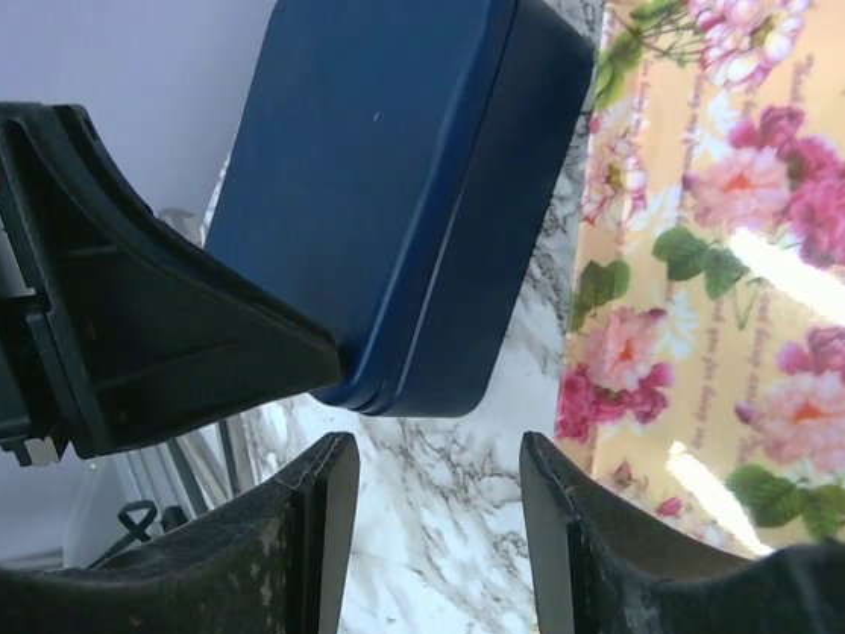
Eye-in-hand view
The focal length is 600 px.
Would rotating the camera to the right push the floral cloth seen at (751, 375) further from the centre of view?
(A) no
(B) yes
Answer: (A)
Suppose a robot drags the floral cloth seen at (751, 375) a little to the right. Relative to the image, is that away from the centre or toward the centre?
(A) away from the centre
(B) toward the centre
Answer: (A)
